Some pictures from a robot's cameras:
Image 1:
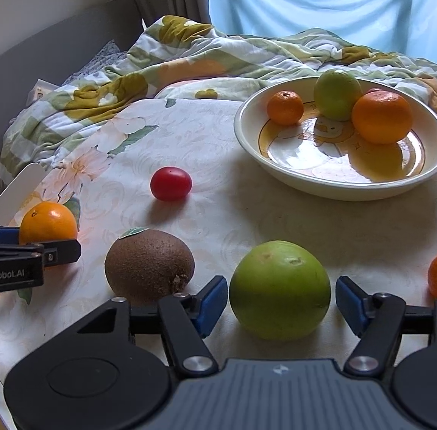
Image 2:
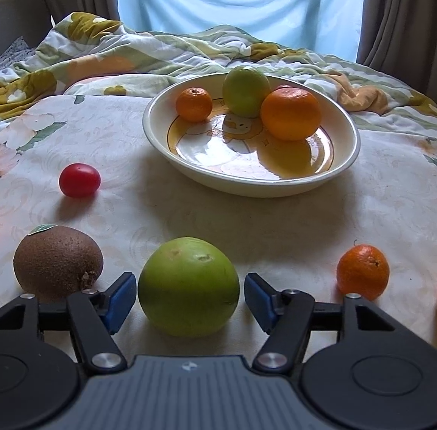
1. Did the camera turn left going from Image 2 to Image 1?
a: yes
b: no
a
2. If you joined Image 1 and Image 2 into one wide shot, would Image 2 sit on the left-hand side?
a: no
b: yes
a
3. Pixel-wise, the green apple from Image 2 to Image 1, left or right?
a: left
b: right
b
